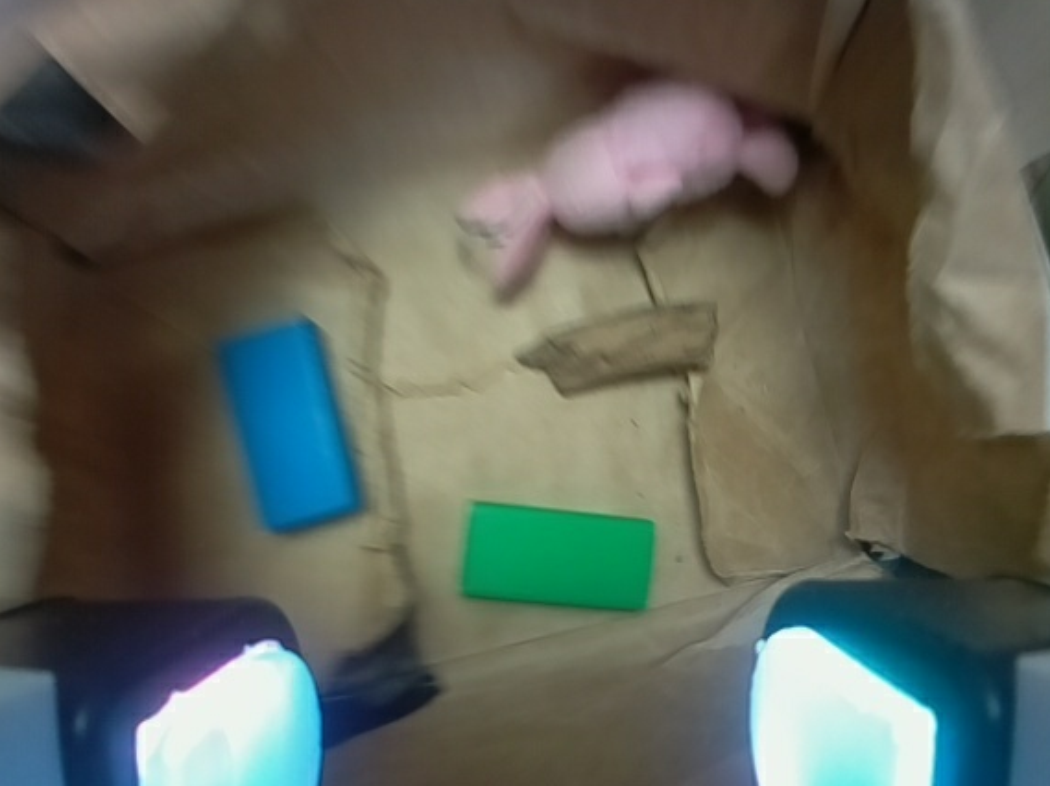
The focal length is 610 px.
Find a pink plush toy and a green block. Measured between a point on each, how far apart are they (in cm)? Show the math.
Pink plush toy: at (626, 168), depth ~ 17.8 cm
Green block: at (560, 556), depth ~ 19.5 cm
Offset across the image ~ 11.9 cm
Depth offset = 19.5 - 17.8 = 1.7 cm
Straight-line distance = sqrt(offset across the image**2 + depth offset**2) = sqrt(11.9**2 + 1.7**2) = 12.0 cm
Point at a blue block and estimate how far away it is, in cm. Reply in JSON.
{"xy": [288, 421], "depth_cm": 18.6}
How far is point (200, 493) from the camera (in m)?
0.194
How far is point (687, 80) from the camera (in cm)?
17.2
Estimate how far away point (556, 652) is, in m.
0.201
